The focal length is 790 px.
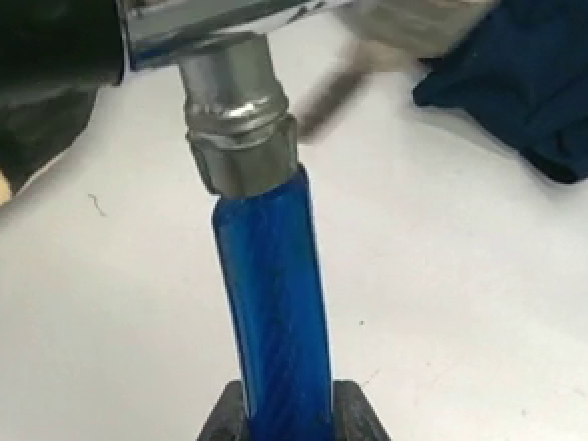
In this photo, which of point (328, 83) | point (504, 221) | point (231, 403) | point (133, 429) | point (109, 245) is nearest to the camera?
point (231, 403)

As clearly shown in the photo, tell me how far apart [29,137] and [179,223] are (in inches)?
3.61

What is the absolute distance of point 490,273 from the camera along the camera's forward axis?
438 mm

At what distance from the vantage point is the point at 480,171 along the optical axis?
47.8cm

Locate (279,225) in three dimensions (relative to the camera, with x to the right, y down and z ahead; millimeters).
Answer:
(-2, 1, 88)

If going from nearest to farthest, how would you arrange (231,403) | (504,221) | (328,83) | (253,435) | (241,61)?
(241,61)
(253,435)
(231,403)
(504,221)
(328,83)

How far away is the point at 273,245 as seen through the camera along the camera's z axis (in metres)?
0.09

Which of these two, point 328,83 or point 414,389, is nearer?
point 414,389

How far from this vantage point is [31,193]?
0.44 m

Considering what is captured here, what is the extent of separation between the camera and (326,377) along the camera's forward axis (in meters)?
0.10

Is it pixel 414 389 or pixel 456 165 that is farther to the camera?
pixel 456 165

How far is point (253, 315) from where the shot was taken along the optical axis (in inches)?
3.67

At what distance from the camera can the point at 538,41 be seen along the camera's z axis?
477 millimetres

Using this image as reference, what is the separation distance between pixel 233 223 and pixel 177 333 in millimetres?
321

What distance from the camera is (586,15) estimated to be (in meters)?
0.49

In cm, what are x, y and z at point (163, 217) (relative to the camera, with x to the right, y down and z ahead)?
(-7.2, -0.1, 43.7)

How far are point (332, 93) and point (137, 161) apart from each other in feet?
0.43

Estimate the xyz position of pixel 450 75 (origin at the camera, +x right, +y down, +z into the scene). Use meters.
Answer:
(0.092, -0.085, 0.470)

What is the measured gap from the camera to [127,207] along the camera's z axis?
439mm

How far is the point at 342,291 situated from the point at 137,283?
0.357ft

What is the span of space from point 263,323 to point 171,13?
40 mm

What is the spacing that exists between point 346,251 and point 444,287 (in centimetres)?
5.8

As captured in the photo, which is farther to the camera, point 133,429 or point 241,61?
point 133,429
